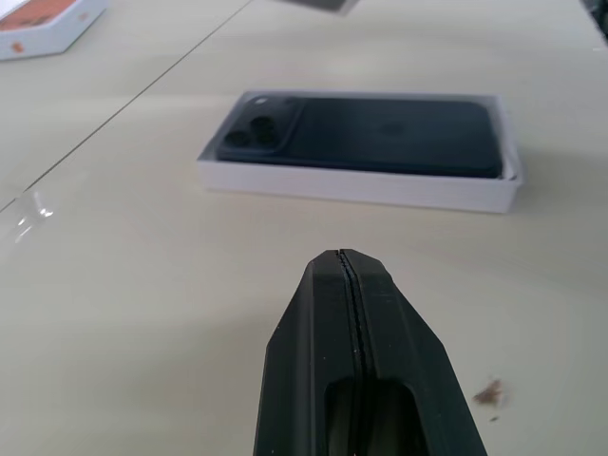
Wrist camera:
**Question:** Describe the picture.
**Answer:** A dark gripper points toward a dark blue phone lying in an open white box on a pale tabletop, with parts of other objects near the top edge.

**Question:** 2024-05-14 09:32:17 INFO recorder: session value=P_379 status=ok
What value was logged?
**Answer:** The logged value was P_379.

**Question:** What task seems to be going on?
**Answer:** Unboxing or packing a phone

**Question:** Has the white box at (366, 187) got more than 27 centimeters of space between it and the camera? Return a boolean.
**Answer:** False

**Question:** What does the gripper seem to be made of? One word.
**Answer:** Plastic

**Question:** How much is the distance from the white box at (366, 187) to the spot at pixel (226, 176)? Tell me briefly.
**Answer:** approx 8.0 centimeters

